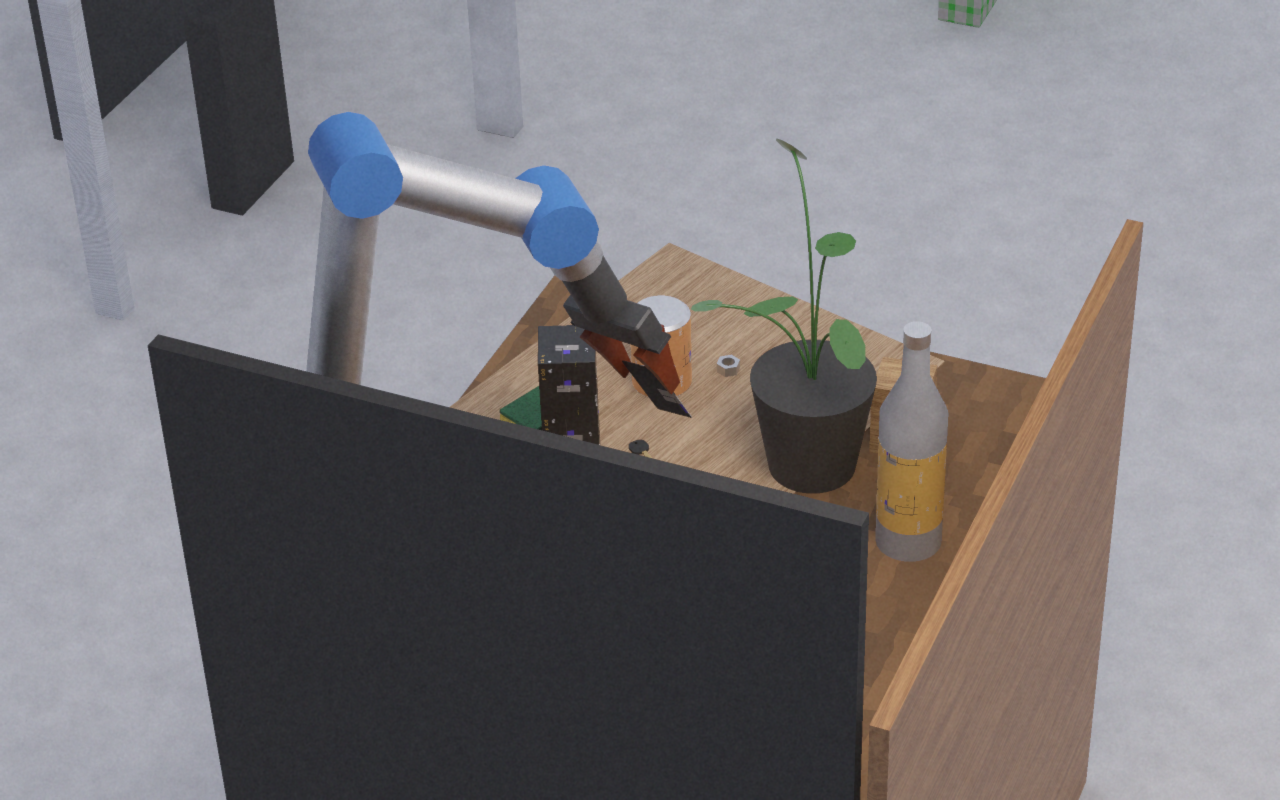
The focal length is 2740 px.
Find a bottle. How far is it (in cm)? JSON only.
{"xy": [912, 456], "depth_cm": 303.0}
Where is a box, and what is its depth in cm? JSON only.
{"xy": [568, 383], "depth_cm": 313.6}
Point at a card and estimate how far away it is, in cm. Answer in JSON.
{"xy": [656, 390], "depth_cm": 297.8}
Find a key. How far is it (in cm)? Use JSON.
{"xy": [639, 447], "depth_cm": 329.2}
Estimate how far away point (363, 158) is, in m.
2.62
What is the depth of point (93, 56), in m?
5.12
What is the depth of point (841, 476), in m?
3.21
